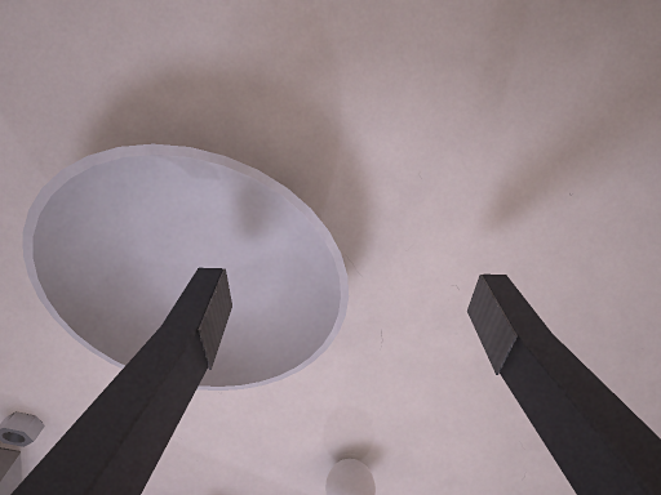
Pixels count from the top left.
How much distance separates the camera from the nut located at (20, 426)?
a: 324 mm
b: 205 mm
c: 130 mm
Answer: b
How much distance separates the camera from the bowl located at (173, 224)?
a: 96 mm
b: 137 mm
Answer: b
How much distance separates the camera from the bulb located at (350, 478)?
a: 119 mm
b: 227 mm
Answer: b
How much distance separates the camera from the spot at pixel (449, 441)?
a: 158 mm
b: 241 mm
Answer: b
